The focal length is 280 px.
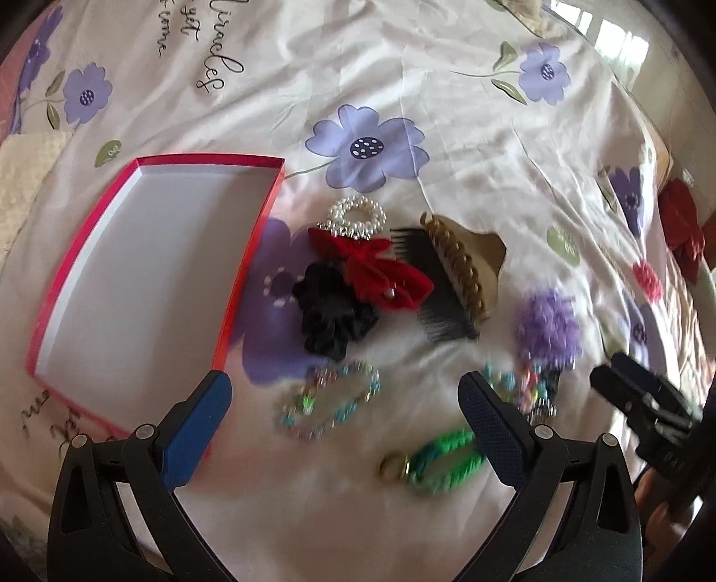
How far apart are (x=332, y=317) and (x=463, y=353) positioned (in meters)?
0.110

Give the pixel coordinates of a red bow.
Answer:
(381, 269)

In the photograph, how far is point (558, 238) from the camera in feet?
0.934

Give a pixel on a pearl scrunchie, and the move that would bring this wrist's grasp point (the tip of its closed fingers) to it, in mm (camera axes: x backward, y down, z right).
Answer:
[356, 217], offset (-145, -114, 11)

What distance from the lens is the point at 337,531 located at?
0.123 meters

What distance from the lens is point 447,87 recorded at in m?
0.359

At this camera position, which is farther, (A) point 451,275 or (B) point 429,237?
(B) point 429,237

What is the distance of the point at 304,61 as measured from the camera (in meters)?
0.308

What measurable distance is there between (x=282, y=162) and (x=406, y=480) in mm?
303

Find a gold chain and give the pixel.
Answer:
(460, 259)

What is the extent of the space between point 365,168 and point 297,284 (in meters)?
0.195

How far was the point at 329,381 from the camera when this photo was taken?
19.7cm

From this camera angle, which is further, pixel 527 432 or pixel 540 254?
pixel 540 254

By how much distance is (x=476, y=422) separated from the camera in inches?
3.56

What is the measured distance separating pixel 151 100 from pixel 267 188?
0.309m

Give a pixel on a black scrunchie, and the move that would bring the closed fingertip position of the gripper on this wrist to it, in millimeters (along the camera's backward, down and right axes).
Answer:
(331, 314), offset (-62, -22, -9)

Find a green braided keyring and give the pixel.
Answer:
(443, 461)

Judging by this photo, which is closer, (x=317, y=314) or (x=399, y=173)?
(x=317, y=314)

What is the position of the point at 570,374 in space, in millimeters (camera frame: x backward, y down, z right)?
(-195, 77, 220)

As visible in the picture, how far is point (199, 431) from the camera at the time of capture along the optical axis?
0.252 ft

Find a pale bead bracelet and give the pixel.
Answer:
(329,401)

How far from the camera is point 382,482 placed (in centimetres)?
14.9

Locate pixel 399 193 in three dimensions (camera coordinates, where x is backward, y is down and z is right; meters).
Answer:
(-0.300, -0.117, 0.062)
